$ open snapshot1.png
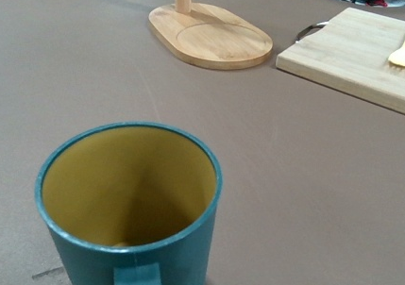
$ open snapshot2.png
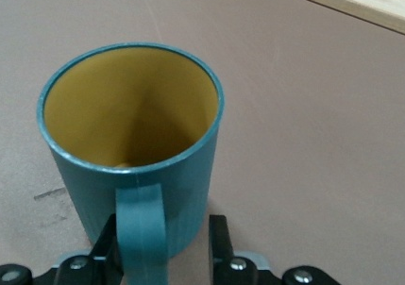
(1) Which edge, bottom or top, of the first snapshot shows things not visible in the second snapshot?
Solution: top
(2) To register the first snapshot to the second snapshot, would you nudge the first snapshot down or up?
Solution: up
